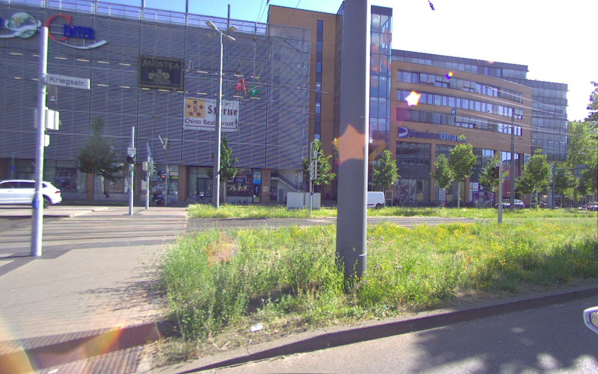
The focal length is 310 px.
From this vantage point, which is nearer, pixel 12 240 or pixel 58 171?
pixel 12 240

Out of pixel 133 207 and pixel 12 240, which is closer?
pixel 12 240

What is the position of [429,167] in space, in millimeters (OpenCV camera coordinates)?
(22241, -3636, 53067)

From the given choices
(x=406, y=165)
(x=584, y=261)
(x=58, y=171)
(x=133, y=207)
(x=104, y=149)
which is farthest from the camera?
(x=406, y=165)

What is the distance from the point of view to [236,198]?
40.3 m

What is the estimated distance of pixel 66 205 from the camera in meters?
17.7

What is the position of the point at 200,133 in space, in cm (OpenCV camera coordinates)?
(-1306, -689, 3959)

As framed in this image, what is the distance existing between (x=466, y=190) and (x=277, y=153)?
1434 inches

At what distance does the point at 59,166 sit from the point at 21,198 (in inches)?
896

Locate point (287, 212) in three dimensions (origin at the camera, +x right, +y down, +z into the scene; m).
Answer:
(-0.83, 1.35, 18.43)

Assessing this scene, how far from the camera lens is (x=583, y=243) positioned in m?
6.81

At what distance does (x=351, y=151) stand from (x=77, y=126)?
142 ft

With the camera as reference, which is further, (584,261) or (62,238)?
(62,238)

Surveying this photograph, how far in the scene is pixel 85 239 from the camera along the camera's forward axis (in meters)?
7.88

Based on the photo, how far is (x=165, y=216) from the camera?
1487cm

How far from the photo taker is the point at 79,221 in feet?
39.2

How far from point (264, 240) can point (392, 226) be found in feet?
18.3

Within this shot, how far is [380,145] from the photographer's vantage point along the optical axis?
47.2m

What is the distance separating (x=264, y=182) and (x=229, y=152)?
31.0 feet

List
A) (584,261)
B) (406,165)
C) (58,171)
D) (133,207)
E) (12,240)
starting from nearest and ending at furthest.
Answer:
(584,261) < (12,240) < (133,207) < (58,171) < (406,165)

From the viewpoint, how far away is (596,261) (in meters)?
5.52

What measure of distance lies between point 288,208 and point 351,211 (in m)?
16.4

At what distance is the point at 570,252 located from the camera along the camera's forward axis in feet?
20.2
